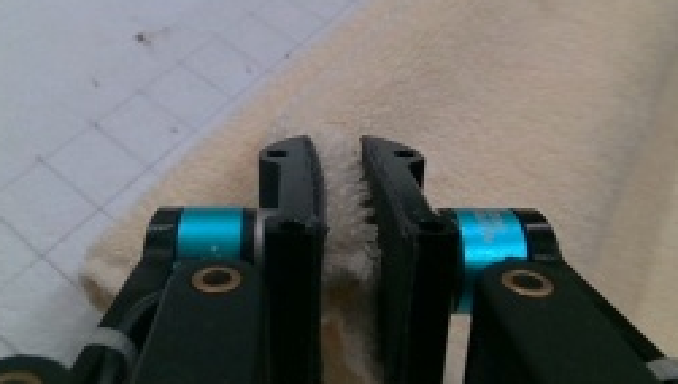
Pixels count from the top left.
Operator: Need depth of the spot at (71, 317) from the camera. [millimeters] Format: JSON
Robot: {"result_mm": 138}
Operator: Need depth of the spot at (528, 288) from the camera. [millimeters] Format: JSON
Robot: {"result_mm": 76}
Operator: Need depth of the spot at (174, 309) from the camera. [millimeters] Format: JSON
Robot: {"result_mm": 64}
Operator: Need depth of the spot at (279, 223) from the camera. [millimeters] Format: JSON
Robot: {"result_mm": 81}
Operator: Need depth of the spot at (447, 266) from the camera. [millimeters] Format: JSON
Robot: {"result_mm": 80}
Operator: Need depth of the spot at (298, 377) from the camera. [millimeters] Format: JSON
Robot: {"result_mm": 84}
